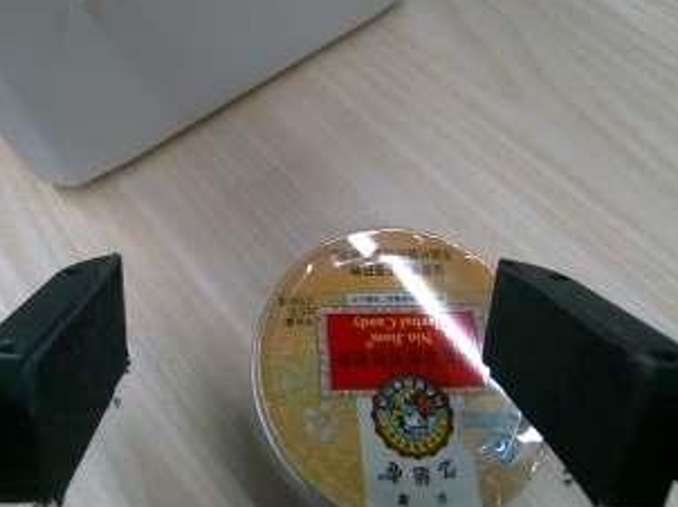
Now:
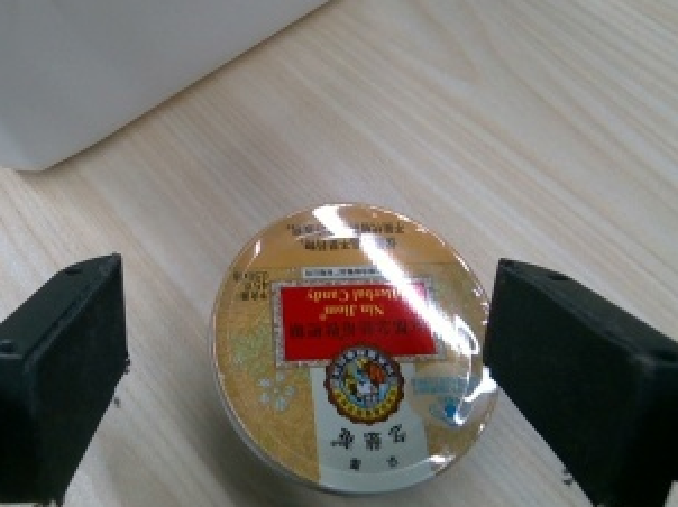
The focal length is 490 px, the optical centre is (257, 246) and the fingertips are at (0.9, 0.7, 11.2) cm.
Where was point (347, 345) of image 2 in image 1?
[394, 375]
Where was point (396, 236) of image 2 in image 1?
[443, 263]
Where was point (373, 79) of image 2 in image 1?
[415, 98]
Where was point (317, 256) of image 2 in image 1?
[363, 282]
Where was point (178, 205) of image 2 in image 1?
[218, 224]
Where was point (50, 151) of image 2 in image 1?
[88, 166]
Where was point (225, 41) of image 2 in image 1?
[266, 59]
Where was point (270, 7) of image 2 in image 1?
[312, 26]
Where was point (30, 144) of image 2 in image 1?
[68, 159]
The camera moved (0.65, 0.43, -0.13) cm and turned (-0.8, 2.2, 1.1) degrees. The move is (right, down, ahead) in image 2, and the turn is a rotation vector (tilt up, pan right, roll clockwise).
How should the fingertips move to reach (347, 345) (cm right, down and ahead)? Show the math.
In image 1: (394, 375)
Lens distortion: small
With the camera's turn undone = (394, 375) rotated by (0.8, -2.2, -1.1) degrees = (376, 364)
Shift in x = 376 − 347 = 29 px
Pixels from centre = 376 − 257 = 119 px
Depth = (focal length × move right − pixels from centre × move ahead) / shift = (490 × 0.65 − 119 × (-0.13)) / 29 = (318.5 − (-15.47)) / 29 = 333.97 / 29 = 11.5 cm
Right of the camera = (x − centre x) × depth / focal length = (347 − 257) × 11.5 / 490 = 2.1 cm
Down from the camera = (y − centre y) × depth / focal length = (345 − 246) × 11.5 / 490 = 2.3 cm
From the fingertips = (right, down, depth) − fingertips = (2.1, 2.3, 11.5) − (0.9, 0.7, 11.2) = (1.2, 1.6, 0.3) cm
Is that point where the fingertips would close? maybe
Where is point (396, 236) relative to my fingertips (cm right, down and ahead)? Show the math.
In image 1: (443, 263)
Lens distortion: small
With the camera's turn undone = (443, 263) rotated by (0.8, -2.2, -1.1) degrees = (422, 253)
Shift in x = 422 − 396 = 26 px
Pixels from centre = 422 − 257 = 165 px
Depth = (focal length × move right − pixels from centre × move ahead) / shift = (490 × 0.65 − 165 × (-0.13)) / 26 = (318.5 − (-21.45)) / 26 = 339.95 / 26 = 13.1 cm
Right of the camera = (x − centre x) × depth / focal length = (396 − 257) × 13.1 / 490 = 3.7 cm
Down from the camera = (y − centre y) × depth / focal length = (236 − 246) × 13.1 / 490 = -0.3 cm
From the fingertips = (right, down, depth) − fingertips = (3.7, -0.3, 13.1) − (0.9, 0.7, 11.2) = (2.8, -1.0, 1.9) cm
Is that point where the fingertips would close? no
